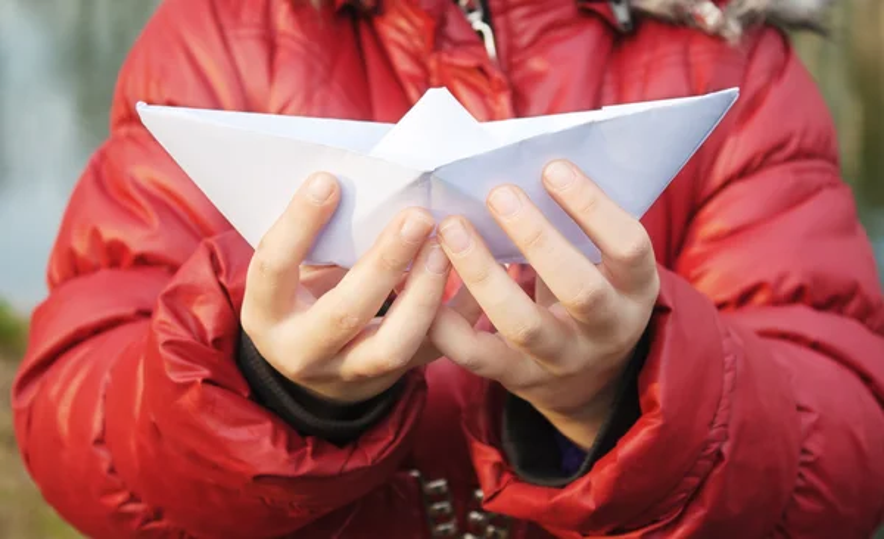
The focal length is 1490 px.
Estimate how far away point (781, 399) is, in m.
0.652
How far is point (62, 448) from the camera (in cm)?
69.4
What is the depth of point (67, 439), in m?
0.691
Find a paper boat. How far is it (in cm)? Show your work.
Pixel: (429, 164)
Endpoints: (186, 173), (699, 146)
Apparent size = √((699 − 186)² + (173 − 146)²) = 514 px
Actual size ≈ 18.3 cm
Distance = focal length × actual size / apparent size = 1490 × 18.3 / 514 = 53.0 cm
